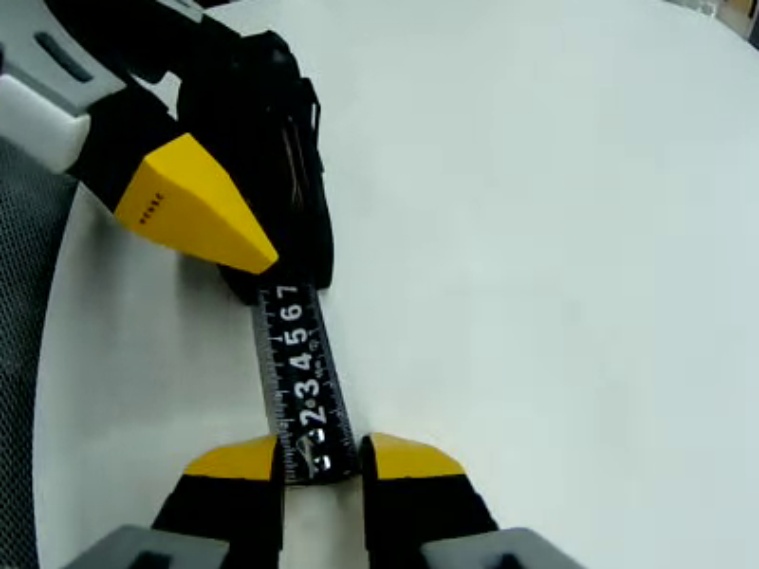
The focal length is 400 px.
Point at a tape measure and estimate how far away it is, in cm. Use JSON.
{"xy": [306, 406], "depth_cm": 12.1}
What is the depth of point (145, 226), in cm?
10.6
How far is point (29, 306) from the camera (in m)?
0.182
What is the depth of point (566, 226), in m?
0.170
